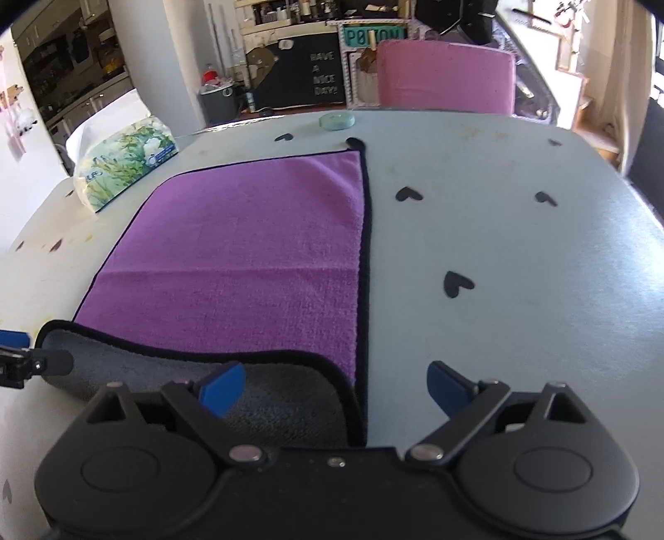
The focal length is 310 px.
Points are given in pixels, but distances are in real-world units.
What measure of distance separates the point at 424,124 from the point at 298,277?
1.070ft

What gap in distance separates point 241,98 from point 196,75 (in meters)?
0.383

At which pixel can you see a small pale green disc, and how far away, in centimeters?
(336, 121), 39.9 centimeters

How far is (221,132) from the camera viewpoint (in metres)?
0.464

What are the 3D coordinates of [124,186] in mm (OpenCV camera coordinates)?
(-338, -158, 381)

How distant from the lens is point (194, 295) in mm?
232

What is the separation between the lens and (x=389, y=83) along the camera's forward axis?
131.7cm

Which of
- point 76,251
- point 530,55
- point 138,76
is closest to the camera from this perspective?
point 76,251

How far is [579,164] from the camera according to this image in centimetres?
32.3

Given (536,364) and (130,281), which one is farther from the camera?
(130,281)

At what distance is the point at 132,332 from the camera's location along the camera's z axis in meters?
0.215

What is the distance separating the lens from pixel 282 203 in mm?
293

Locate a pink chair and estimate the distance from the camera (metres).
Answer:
(446,77), 1.246 metres

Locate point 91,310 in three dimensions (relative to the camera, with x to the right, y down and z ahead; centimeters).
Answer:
(-24.7, 2.3, 23.5)

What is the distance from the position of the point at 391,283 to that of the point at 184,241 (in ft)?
0.668

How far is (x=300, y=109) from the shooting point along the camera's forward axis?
1.759 meters

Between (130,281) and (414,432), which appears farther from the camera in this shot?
(130,281)

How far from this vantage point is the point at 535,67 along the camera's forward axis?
1.224m

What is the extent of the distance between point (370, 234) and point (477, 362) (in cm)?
13.6
